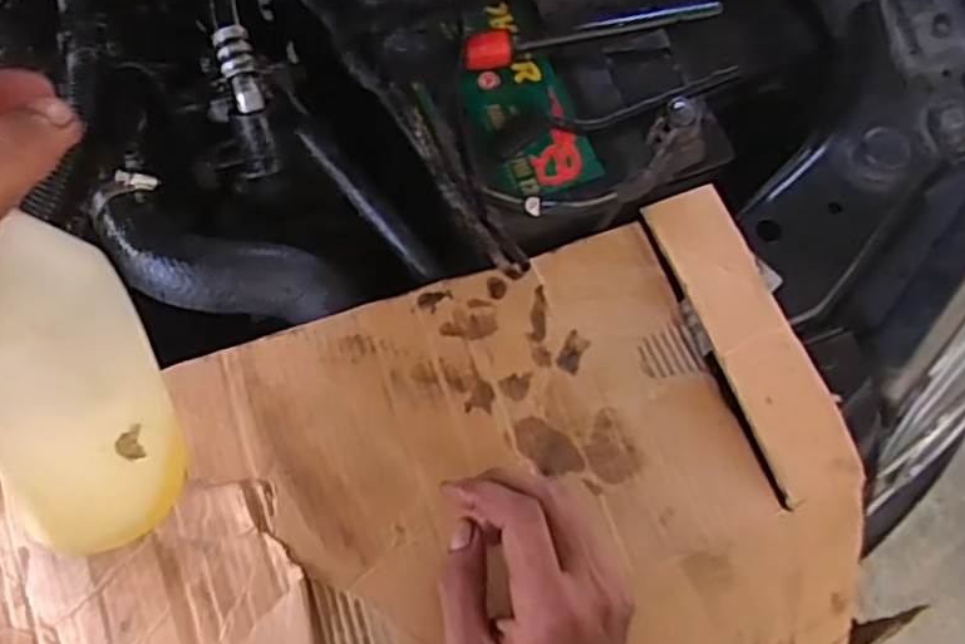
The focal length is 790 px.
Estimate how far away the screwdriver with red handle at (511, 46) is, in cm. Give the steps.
Edges: (462, 56), (722, 4)
Physical size ≈ 17.5 cm
Apparent size = √((722 - 462)² + (56 - 4)²) = 265 px
Distance = focal length × physical size / apparent size = 790 × 17.5 / 265 = 52.2 cm
